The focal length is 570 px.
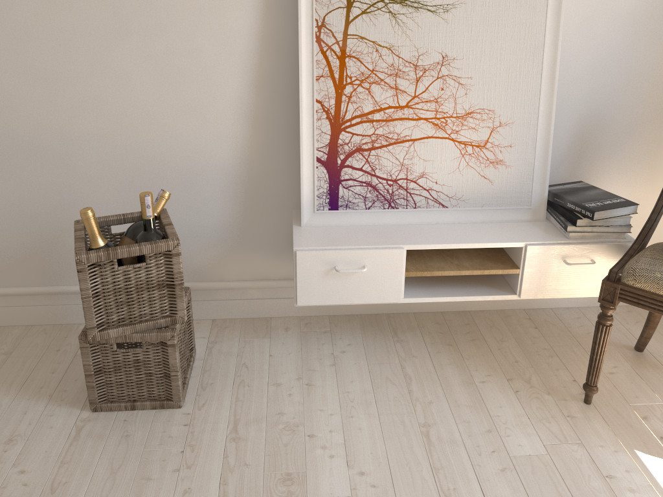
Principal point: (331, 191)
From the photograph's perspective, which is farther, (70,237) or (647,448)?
(70,237)

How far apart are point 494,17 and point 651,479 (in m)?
1.39

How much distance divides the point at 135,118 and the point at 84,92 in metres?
0.18

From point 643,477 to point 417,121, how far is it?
1.19 m

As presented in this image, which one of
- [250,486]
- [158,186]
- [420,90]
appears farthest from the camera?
[158,186]

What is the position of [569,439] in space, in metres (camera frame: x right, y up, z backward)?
(0.68, -0.71, -1.63)

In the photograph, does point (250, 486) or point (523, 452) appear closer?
point (250, 486)

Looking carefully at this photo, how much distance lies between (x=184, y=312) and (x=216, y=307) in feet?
1.67

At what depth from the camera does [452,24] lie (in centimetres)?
183

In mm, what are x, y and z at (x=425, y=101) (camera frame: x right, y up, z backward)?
(310, 296, -1881)

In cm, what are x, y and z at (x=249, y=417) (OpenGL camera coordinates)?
(-24, -68, -171)

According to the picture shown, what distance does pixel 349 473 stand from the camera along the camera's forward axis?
1.51 m

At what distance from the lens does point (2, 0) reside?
178 centimetres

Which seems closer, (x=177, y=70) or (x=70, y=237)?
(x=177, y=70)

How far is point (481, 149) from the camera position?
1.93 metres

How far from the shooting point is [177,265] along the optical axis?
5.35 ft

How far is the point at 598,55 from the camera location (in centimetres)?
198

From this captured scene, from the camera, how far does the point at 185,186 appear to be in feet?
6.66

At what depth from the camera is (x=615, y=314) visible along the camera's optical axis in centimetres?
226

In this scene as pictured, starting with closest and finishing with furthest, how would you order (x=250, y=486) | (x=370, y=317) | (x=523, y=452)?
(x=250, y=486), (x=523, y=452), (x=370, y=317)

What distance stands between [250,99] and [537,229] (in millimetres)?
1069

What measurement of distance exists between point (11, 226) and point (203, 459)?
1.11 m

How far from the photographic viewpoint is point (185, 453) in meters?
1.57
